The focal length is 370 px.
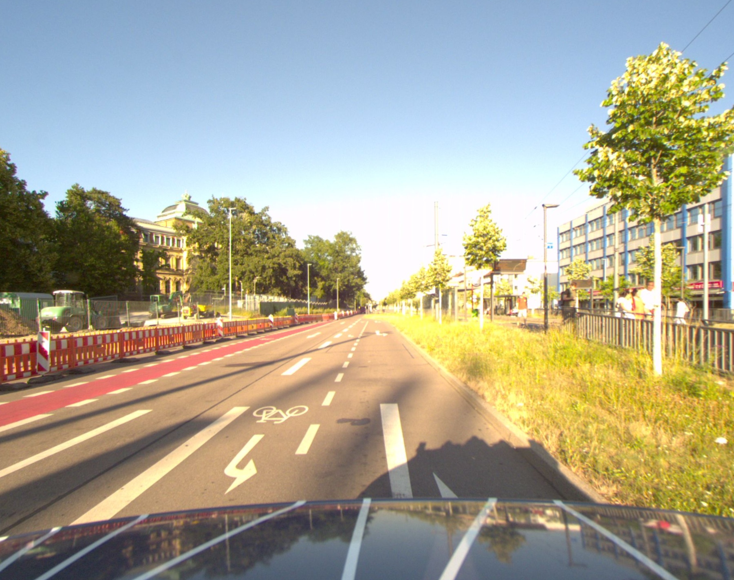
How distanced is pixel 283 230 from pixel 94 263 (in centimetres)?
3934

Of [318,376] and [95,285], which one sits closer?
[318,376]

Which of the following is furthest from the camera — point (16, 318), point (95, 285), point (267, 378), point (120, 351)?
point (95, 285)

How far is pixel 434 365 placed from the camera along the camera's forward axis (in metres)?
9.55

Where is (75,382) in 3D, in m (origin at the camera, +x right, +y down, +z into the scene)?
(-7.80, 2.49, 9.83)

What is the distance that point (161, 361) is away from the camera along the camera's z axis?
13371 mm

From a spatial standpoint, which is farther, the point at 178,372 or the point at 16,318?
the point at 16,318

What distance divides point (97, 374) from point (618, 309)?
1475 centimetres

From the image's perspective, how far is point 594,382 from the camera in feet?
21.2

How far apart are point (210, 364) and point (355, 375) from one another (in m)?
5.70

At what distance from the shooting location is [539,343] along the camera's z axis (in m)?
11.1

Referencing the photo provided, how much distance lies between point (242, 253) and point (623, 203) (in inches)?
2768

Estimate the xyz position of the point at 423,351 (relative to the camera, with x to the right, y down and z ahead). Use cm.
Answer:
(193, 212, 1252)

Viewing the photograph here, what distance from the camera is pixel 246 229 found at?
75.1 metres

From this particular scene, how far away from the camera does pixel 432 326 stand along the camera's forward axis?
2347 cm

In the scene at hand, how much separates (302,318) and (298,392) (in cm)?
3870

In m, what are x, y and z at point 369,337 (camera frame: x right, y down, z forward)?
(0.19, 2.69, 20.42)

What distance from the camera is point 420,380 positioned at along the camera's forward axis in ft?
27.1

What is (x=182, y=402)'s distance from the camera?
7.02 metres

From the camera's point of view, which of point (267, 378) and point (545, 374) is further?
point (267, 378)

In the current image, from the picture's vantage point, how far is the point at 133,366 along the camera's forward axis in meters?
12.4

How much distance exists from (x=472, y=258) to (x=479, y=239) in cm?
84

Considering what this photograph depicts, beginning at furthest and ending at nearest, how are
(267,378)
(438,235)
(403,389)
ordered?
(438,235) > (267,378) > (403,389)
